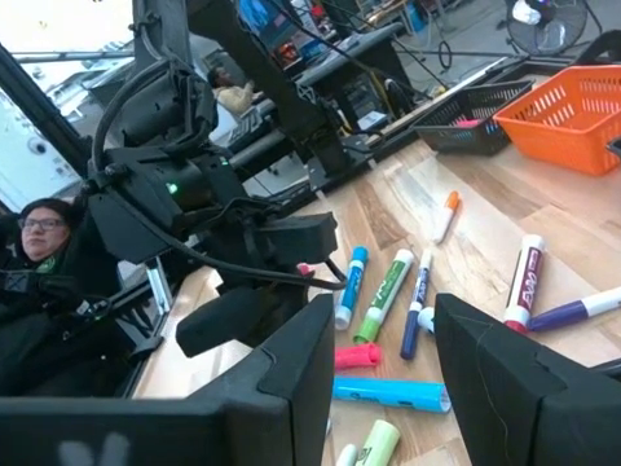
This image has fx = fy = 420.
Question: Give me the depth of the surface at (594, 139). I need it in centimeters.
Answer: 34.0 cm

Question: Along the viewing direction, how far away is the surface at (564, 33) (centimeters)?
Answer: 287.8 cm

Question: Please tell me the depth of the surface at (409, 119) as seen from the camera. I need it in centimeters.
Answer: 78.5 cm

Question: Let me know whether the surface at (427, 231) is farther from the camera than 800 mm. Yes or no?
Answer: No

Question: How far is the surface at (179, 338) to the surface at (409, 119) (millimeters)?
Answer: 628 mm

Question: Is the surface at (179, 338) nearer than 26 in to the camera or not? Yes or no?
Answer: Yes

